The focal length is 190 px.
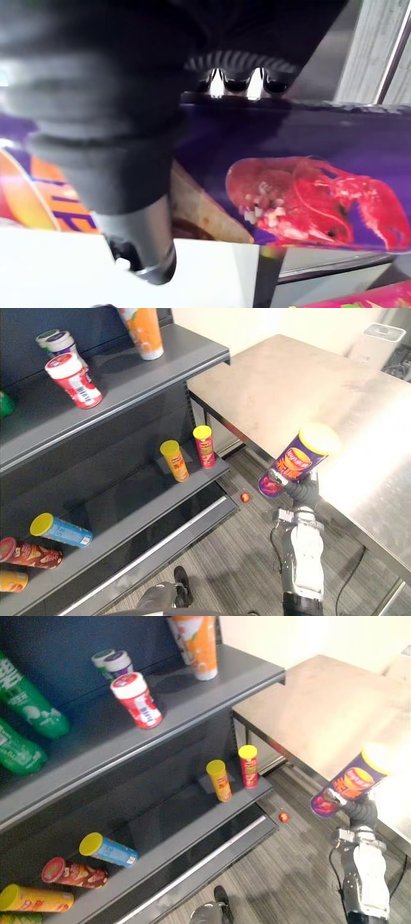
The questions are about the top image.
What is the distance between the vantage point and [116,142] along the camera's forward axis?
2.03 inches

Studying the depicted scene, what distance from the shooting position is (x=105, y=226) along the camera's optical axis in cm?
6.9

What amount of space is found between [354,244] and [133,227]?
94 millimetres

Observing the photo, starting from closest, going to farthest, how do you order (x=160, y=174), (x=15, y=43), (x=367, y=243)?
(x=15, y=43)
(x=160, y=174)
(x=367, y=243)

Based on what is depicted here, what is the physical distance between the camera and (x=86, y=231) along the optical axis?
0.308 ft

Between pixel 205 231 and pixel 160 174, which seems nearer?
pixel 160 174

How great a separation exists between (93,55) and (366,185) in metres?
0.106

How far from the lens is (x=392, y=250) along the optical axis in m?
0.086

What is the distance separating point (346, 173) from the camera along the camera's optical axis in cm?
8.2

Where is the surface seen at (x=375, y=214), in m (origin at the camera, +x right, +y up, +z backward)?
(0.075, -0.023, -0.083)

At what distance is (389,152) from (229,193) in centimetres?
6.8

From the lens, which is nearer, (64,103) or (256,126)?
(64,103)

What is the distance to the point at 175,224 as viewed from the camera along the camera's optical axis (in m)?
0.090

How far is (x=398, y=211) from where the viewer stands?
3.24 inches

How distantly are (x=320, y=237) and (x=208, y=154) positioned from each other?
6.1cm

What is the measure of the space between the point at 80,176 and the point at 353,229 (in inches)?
4.27

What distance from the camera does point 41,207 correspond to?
0.291ft

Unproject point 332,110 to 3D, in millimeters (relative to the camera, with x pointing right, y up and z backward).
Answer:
(53, 21, -79)

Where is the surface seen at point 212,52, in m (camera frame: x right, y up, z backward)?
(0.004, 0.034, -0.060)

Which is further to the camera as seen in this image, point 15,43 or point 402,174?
point 402,174

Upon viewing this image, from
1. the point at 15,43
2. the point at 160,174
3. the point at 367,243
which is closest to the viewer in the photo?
the point at 15,43

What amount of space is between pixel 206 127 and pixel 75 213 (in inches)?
2.82

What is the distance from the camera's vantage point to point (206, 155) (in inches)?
3.25
